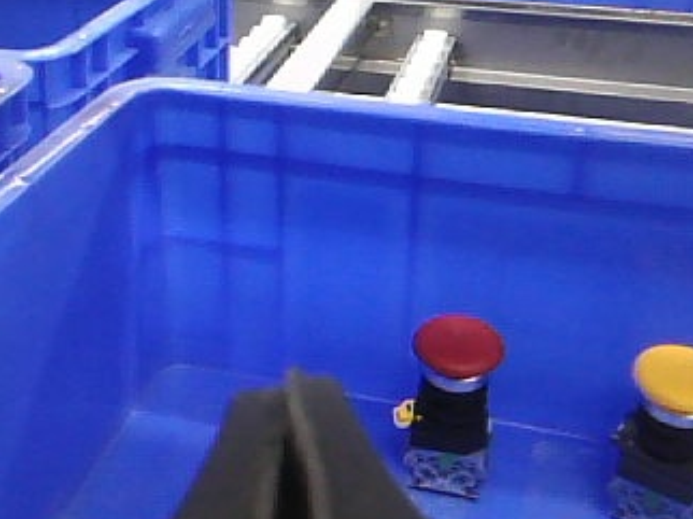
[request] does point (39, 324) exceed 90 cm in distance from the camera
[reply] No.
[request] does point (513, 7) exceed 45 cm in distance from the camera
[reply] Yes.
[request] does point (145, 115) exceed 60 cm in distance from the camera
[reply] No.
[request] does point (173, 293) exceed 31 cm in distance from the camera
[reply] Yes.
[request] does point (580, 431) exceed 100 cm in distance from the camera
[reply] No.
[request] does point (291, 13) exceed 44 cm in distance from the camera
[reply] Yes.
